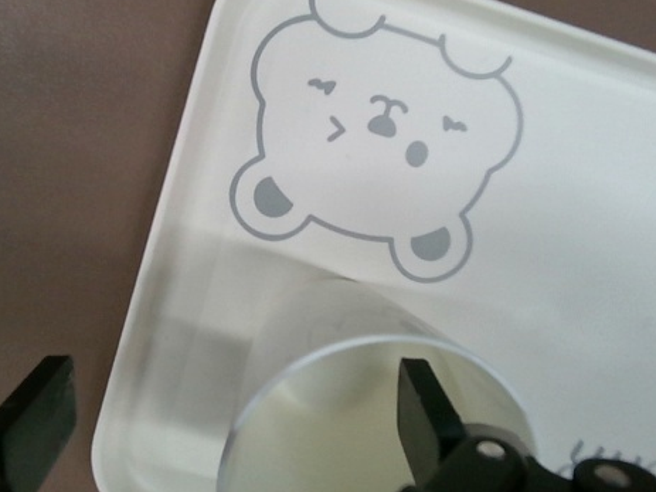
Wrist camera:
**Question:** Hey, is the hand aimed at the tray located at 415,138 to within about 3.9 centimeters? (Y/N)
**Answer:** N

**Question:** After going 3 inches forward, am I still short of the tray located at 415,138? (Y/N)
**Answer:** N

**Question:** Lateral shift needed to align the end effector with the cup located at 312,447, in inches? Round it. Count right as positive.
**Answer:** +1

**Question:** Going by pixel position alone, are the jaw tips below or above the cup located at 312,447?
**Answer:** above

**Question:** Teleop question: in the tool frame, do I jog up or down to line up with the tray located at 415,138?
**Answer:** up

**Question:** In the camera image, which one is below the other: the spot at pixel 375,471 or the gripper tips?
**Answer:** the spot at pixel 375,471

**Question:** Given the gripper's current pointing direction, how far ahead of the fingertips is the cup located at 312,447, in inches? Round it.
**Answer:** 1

